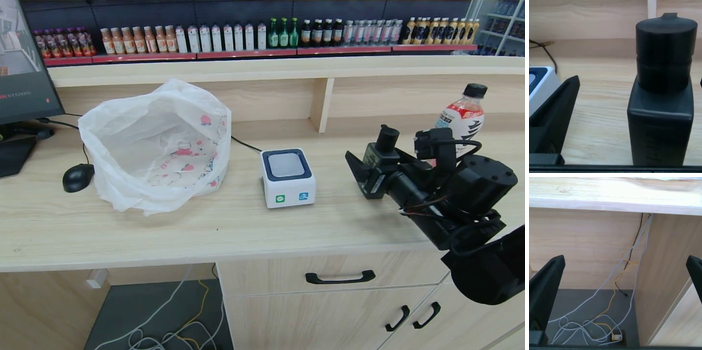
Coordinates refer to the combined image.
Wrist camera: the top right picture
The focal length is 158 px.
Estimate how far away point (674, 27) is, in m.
0.069
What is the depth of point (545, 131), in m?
0.072
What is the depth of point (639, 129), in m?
0.084
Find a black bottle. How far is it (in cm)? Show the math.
Pixel: (663, 96)
Edge pixels: (632, 88), (692, 90)
Size in pixels = √((692 − 632)² + (90 − 88)²) = 60 px
True size ≈ 3.3 cm
Distance = focal length × true size / size in pixels = 158 × 3.3 / 60 = 8.7 cm
